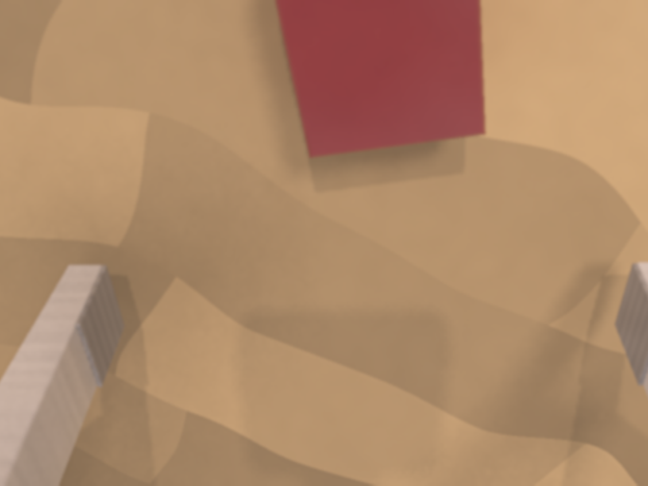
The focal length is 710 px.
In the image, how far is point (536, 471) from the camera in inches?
7.09

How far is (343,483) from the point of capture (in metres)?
0.184

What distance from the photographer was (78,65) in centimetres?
11.4

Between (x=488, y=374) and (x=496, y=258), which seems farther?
(x=488, y=374)

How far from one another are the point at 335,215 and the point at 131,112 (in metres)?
0.039

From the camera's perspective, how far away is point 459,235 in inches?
5.24

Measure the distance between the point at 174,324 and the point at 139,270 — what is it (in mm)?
15

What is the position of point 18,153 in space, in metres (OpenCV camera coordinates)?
(-0.052, -0.015, 0.124)

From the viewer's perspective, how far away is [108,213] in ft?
0.432

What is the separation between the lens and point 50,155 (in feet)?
0.408

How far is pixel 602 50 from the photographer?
0.110 metres

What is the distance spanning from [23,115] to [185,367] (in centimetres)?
6.4

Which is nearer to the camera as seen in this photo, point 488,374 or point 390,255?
point 390,255

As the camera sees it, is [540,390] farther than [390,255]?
Yes

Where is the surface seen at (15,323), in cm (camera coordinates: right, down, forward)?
(-6.3, 1.7, 15.0)

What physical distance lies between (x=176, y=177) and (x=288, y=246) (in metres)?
0.024

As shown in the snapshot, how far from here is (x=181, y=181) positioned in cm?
12.7
